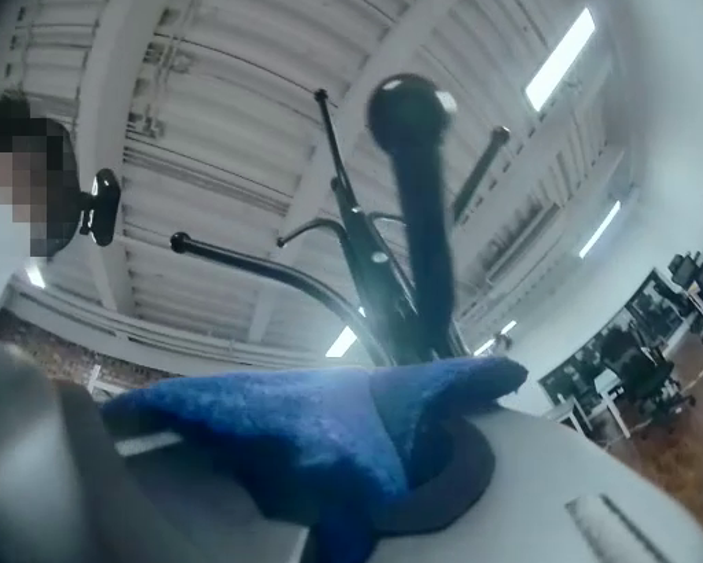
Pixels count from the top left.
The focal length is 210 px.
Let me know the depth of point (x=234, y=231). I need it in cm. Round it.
Roughly 170cm from the viewpoint.
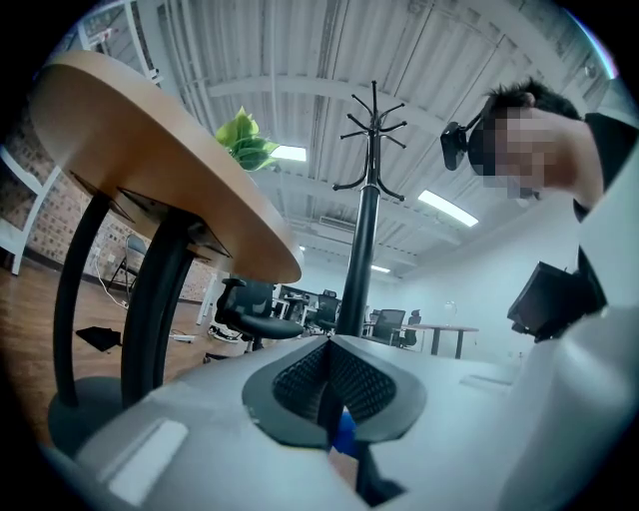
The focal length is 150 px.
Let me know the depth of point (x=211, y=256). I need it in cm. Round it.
Roughly 45cm from the viewpoint.
